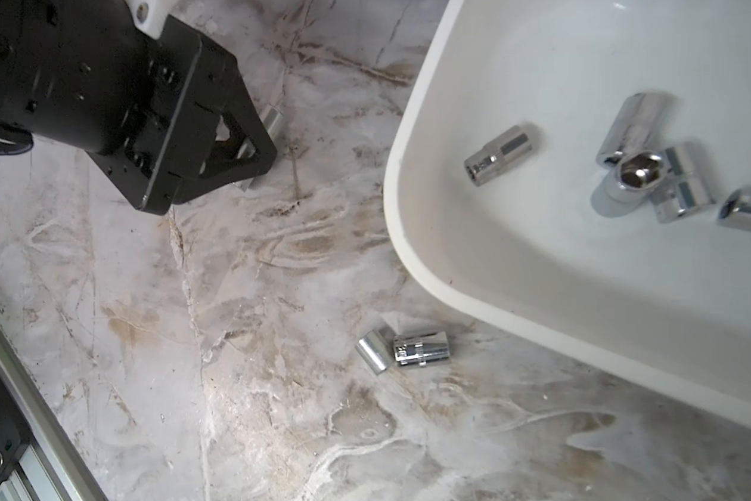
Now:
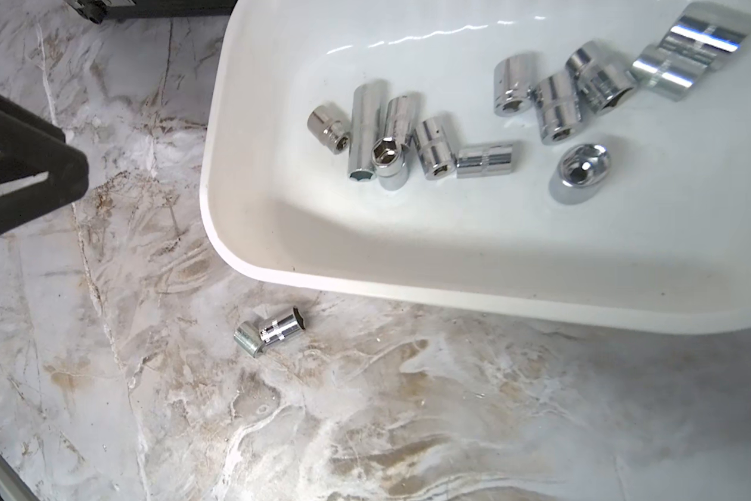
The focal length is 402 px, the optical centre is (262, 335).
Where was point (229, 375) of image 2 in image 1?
[333, 382]
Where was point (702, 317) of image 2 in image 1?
out of view
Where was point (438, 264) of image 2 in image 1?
[659, 330]
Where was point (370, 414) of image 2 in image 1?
[512, 480]
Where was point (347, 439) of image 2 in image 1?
[474, 499]
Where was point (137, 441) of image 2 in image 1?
[203, 422]
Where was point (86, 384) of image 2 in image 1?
[151, 342]
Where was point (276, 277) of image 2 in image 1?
[482, 313]
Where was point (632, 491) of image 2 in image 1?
out of view
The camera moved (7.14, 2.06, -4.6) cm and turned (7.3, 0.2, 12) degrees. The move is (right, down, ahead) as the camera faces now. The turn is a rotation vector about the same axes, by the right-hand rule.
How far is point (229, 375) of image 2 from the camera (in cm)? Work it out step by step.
Same point in image 1: (333, 382)
Lens distortion: small
Without the rotation = (333, 382) rotated by (-7.3, -0.2, -12) degrees = (347, 418)
Shift in x = 347 - 229 = 118 px
Pixels from centre = 347 - 262 = 85 px
Depth = (focal length * move right - pixels from centre * move ahead) / shift = (402 * 7.14 - 85 * (-4.6)) / 118 = (2870.28 - (-391)) / 118 = 3261.28 / 118 = 27.6 cm
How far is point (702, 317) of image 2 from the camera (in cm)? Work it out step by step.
Same point in image 1: out of view, so can't triangulate
Depth ≈ 12.6 cm
